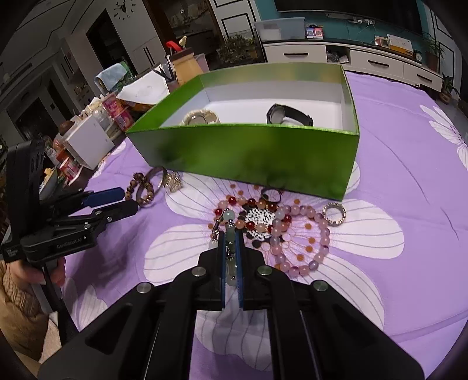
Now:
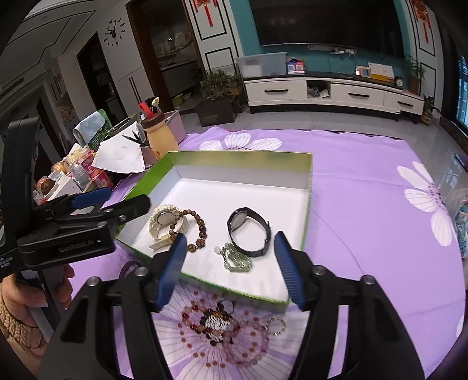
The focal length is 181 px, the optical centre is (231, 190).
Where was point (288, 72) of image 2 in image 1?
[307, 36]
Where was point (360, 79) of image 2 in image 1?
[379, 48]
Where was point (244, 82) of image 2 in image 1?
[263, 46]
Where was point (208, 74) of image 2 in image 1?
[226, 39]
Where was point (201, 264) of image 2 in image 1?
hidden
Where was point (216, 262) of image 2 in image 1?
hidden
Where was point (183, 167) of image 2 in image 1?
[214, 89]
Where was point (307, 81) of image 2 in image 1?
[326, 46]
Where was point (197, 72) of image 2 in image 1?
[213, 40]
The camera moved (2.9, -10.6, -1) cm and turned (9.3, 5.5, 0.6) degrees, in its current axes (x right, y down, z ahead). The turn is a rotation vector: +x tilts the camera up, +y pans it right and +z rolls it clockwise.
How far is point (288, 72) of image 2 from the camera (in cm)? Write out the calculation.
Same point in image 1: (307, 36)
Lens distortion: too large to triangulate
Depth by eye ≈ 140.3 cm
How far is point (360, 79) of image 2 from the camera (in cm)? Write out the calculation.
Same point in image 1: (379, 48)
Lens distortion: too large to triangulate
Depth by eye ≈ 113.5 cm
